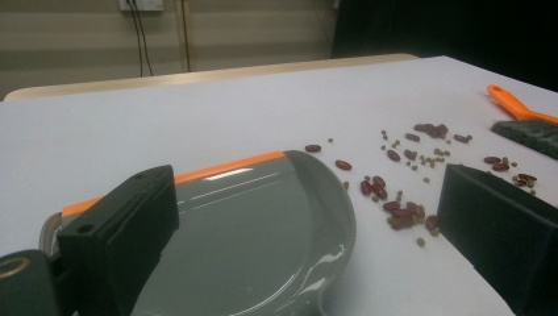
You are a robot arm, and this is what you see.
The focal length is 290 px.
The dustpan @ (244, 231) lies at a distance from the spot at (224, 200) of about 3 cm.
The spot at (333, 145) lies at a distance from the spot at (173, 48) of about 129 cm.
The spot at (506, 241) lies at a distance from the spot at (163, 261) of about 17 cm.
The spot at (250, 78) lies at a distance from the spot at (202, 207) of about 28 cm.
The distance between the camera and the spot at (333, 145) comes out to 30 cm.
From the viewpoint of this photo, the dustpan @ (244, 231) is 20 cm away.
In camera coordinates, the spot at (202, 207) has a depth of 21 cm.
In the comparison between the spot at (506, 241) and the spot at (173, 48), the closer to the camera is the spot at (506, 241).
